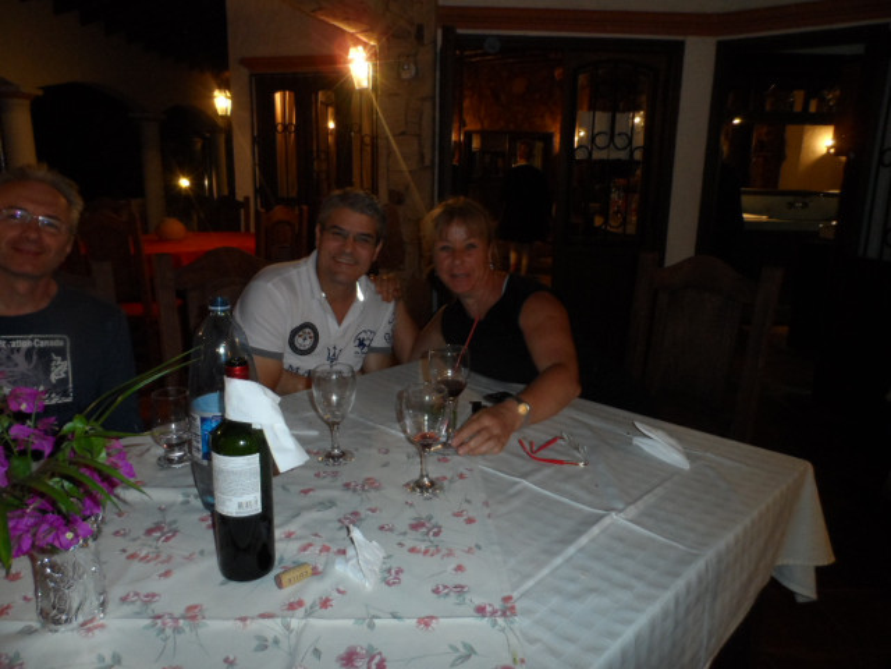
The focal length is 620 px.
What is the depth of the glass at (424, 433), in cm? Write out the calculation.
Edge pixels: (421, 384), (421, 495)
True size ≈ 19.8 cm
Size in pixels = 495 - 384 = 111 px
Distance = focal length · true size / size in pixels = 620 · 19.8 / 111 = 110.6 cm
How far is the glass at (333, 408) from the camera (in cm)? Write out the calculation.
Edge pixels: (333, 363), (333, 465)
True size ≈ 19.4 cm
Size in pixels = 465 - 363 = 102 px
Distance = focal length · true size / size in pixels = 620 · 19.4 / 102 = 117.9 cm
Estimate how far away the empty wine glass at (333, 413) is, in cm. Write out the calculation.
Edge pixels: (333, 363), (333, 465)
True size ≈ 19.5 cm
Size in pixels = 465 - 363 = 102 px
Distance = focal length · true size / size in pixels = 620 · 19.5 / 102 = 118.5 cm
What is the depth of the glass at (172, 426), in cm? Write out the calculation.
Edge pixels: (170, 386), (170, 467)
True size ≈ 15.3 cm
Size in pixels = 467 - 386 = 81 px
Distance = focal length · true size / size in pixels = 620 · 15.3 / 81 = 117.1 cm
